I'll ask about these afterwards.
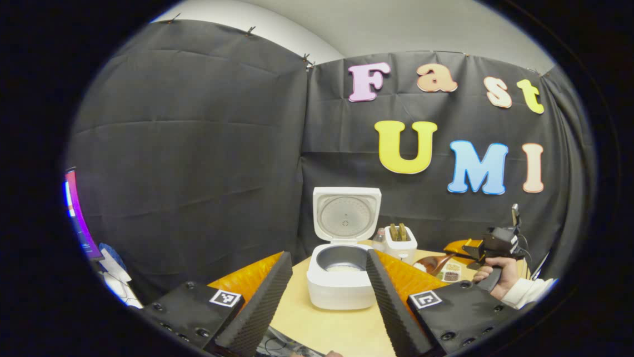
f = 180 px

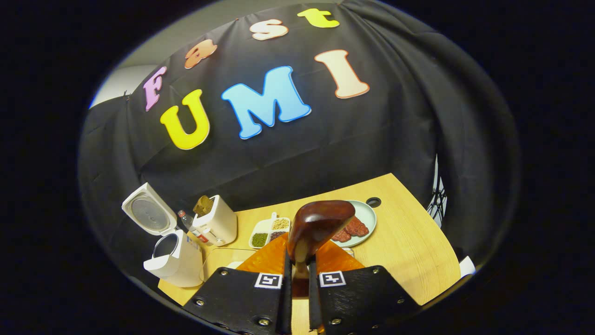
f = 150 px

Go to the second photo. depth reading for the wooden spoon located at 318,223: 6.5 cm
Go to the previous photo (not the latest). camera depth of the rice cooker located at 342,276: 44.8 cm
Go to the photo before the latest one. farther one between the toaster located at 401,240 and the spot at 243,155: the spot at 243,155
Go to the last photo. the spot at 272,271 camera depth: 7.1 cm
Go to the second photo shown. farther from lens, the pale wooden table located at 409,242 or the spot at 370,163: the spot at 370,163
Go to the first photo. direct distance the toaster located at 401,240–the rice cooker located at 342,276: 38.2 cm
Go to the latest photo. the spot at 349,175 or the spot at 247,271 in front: the spot at 247,271
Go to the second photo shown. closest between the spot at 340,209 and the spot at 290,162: the spot at 340,209
